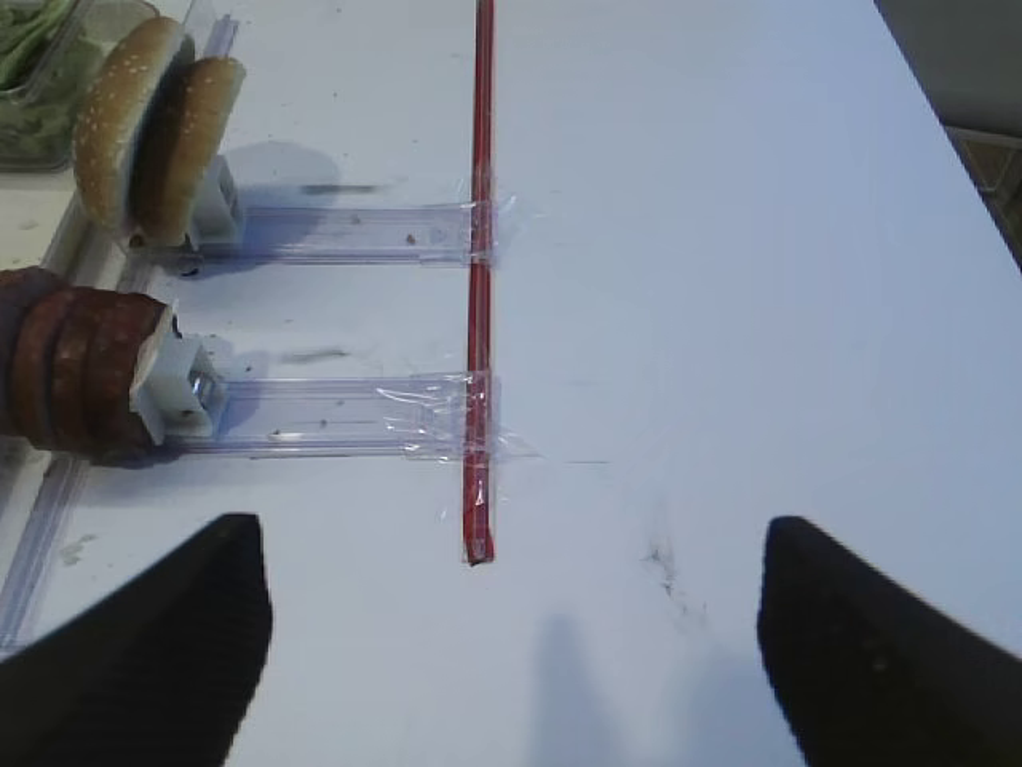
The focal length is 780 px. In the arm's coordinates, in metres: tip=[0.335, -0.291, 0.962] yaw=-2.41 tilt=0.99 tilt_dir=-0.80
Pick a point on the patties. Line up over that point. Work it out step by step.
Patties: pixel (71, 368)
Going straight down, the gripper lands at: (543, 757)
Offset right in the image ≈ -0.165 m
Offset up in the image ≈ 0.119 m
Image right, in the arm's axes = (cos(yaw), sin(yaw)) = (cos(-2.41), sin(-2.41)) = (-0.744, -0.668)
Image up, in the arm's axes = (-sin(yaw), cos(yaw)) = (0.668, -0.744)
Move = offset right * image right + offset up * image up = -0.165 * (-0.744, -0.668) + 0.119 * (0.668, -0.744) = (0.202, 0.022) m
New position = tip + move = (0.335, -0.291) + (0.202, 0.022) = (0.537, -0.269) m
Distance to move = sqrt(0.202^2 + 0.022^2) = 0.203 m
Already lined up (within 0.02 m)? 0.203 >= 0.02, so no
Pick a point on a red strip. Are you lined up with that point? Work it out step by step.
Red strip: pixel (478, 288)
Going straight down, the gripper lands at: (543, 757)
Offset right in the image ≈ -0.027 m
Offset up in the image ≈ 0.207 m
Image right, in the arm's axes = (cos(yaw), sin(yaw)) = (cos(-2.41), sin(-2.41)) = (-0.744, -0.668)
Image up, in the arm's axes = (-sin(yaw), cos(yaw)) = (0.668, -0.744)
Move = offset right * image right + offset up * image up = -0.027 * (-0.744, -0.668) + 0.207 * (0.668, -0.744) = (0.158, -0.136) m
New position = tip + move = (0.335, -0.291) + (0.158, -0.136) = (0.493, -0.427) m
Distance to move = sqrt(0.158^2 + (-0.136)^2) = 0.208 m
Lined up (within 0.02 m)? 0.208 >= 0.02, so no
